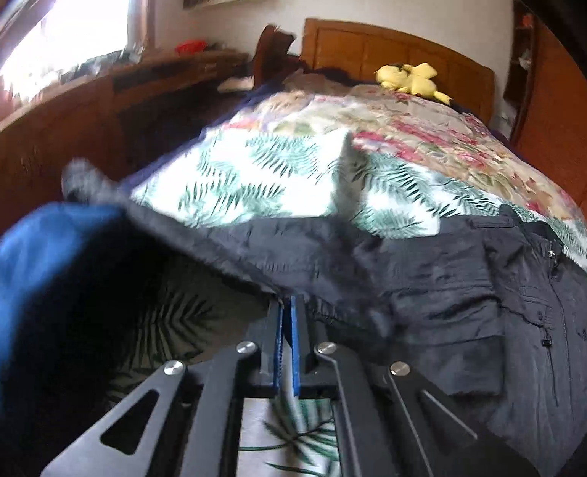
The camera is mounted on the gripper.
How far does point (x=310, y=417) sit from point (x=117, y=122) (centimetres)? No need to be exact. Digits only. Answer: 98
Find the distance between point (x=384, y=77) and the camera. I need it in centimetres. No need to be exact. Digits only. Answer: 108
Calculate the distance from point (x=164, y=75) to point (x=451, y=165). I need it in centimetres. No need to be exact. Digits only. Answer: 116
From the camera, how far is point (x=117, y=122) (centimetres)? No need to be exact. Digits only. Answer: 60
From this vantage point, how far off is point (x=391, y=57) (centimetres)? No need to be exact. Digits only. Answer: 110
30 centimetres: is point (x=451, y=165) farther than that from the camera? (yes/no) Answer: yes
From where the camera stands, is point (x=164, y=75) or point (x=425, y=172) closer? Answer: point (x=425, y=172)
